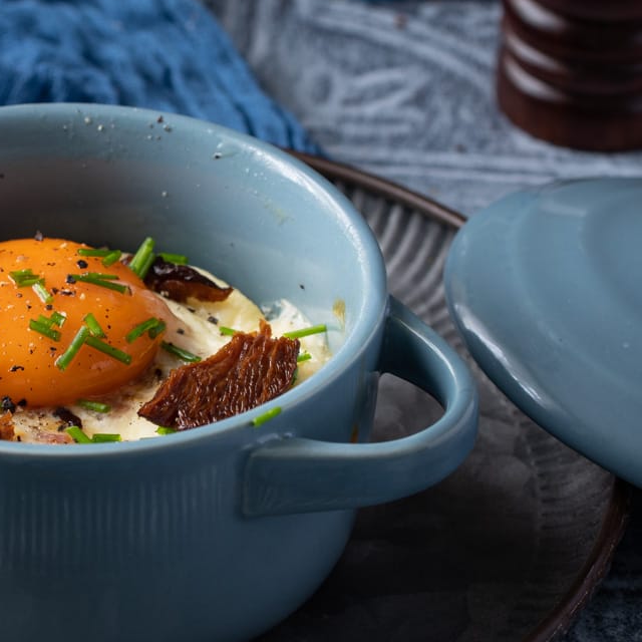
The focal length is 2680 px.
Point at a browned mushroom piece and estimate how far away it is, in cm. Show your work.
Position in the image: (226, 381)
Edge pixels: (144, 418), (296, 348)
Apparent size = sqrt((296 - 144)^2 + (418 - 348)^2) = 167 px
Physical size: about 2.7 cm
Distance from the camera = focal length * physical size / apparent size = 2680 * 2.7 / 167 = 43.3 cm
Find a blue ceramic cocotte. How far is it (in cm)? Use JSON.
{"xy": [72, 509], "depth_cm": 40.7}
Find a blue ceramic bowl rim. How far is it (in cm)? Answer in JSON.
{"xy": [44, 450], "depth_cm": 40.2}
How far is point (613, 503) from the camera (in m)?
0.451
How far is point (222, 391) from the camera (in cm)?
43.6
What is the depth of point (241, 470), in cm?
41.1
